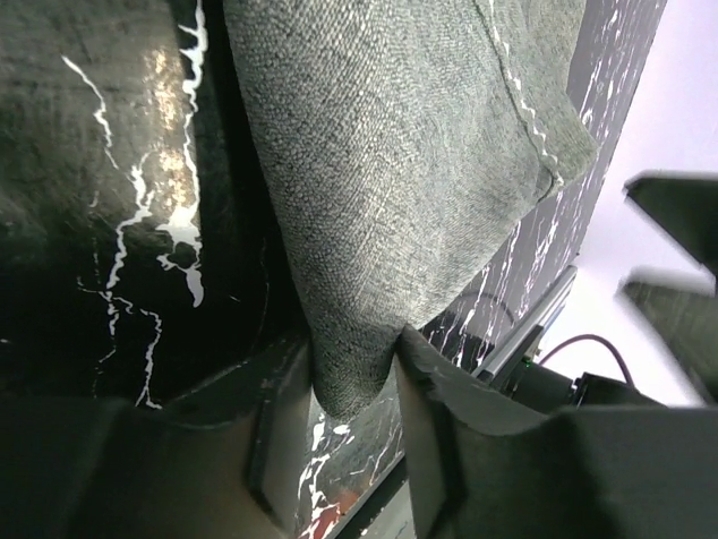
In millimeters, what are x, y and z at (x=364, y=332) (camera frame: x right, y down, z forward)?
(2, 19, 131)

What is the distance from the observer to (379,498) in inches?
11.92

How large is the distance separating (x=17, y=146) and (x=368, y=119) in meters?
0.071

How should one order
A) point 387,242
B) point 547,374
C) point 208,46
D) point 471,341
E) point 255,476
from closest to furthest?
point 255,476 < point 208,46 < point 387,242 < point 471,341 < point 547,374

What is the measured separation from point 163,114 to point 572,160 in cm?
21.9

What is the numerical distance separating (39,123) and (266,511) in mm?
75

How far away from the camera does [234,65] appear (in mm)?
95

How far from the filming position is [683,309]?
158 mm

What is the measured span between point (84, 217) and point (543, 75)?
19.8 centimetres

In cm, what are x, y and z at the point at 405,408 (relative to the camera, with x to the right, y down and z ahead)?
(1.3, 3.9, 12.3)

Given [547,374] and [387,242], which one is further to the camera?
[547,374]

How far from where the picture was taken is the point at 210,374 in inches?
4.86

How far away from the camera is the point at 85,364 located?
0.092m

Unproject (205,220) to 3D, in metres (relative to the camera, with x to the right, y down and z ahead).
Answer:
(-0.036, -0.012, 0.104)

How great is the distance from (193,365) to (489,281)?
25.1cm

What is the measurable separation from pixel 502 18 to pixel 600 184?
1.777 ft

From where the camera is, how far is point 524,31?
0.590ft

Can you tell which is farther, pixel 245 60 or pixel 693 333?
pixel 693 333

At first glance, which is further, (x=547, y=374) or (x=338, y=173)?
(x=547, y=374)

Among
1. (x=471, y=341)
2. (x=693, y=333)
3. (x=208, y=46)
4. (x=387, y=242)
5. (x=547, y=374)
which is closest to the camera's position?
(x=208, y=46)

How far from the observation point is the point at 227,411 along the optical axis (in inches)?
2.87

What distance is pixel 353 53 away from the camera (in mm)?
99

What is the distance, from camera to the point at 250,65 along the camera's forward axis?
9.1 cm
